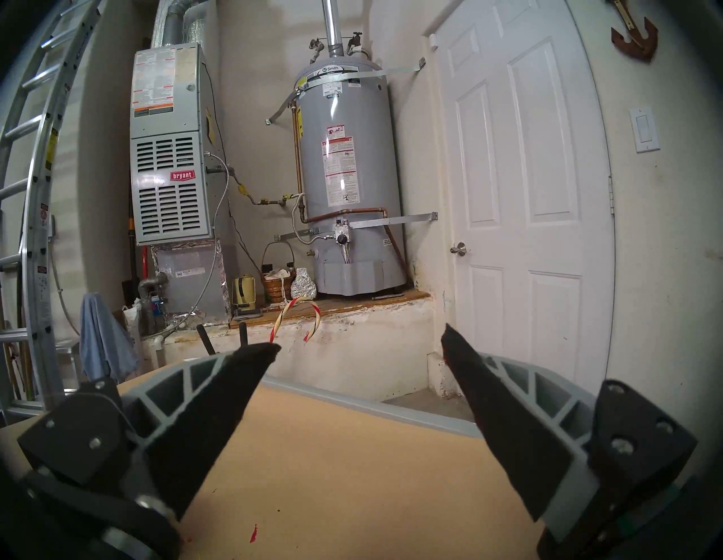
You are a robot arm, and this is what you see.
[INFO] which nearer the surface at <172, 71> vs the surface at <351, 53>: the surface at <172, 71>
[INFO] lens-to-surface at <427, 284> distance: 1.674 m
[INFO] nearer item, the surface at <415, 522> vs the surface at <582, 305>: the surface at <415, 522>
[INFO] farther from lens, the surface at <191, 148> or the surface at <196, 508>: the surface at <191, 148>
